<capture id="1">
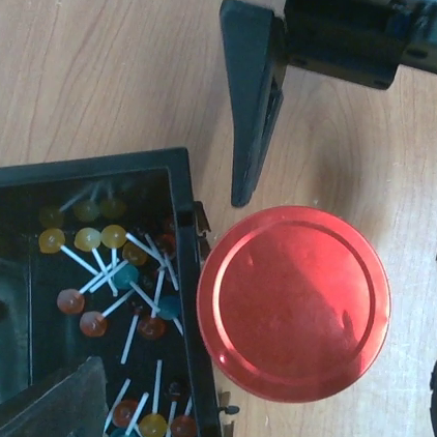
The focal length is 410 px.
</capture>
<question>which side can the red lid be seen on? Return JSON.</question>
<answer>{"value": "right"}</answer>
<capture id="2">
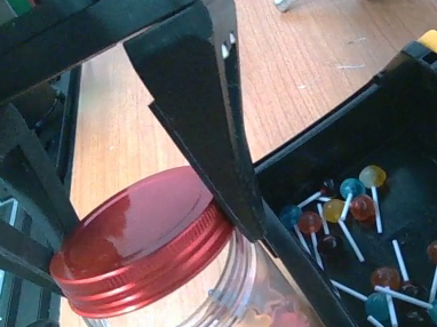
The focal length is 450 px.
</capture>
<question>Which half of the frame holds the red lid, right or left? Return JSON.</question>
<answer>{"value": "left"}</answer>
